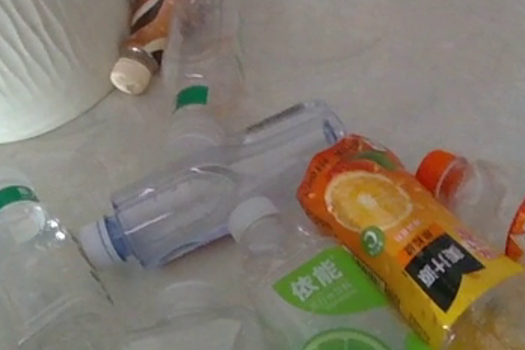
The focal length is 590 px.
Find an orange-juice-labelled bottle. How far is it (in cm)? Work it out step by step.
Location: (462, 294)
Edge pixels: (401, 312), (468, 233)
Size in pixels = √((468 - 401)² + (312 - 233)²) = 104 px
Real size ≈ 5.2 cm
Depth = focal length × real size / size in pixels = 590 × 5.2 / 104 = 29.5 cm
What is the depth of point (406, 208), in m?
0.309
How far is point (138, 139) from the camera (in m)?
0.487
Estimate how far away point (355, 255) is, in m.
0.323
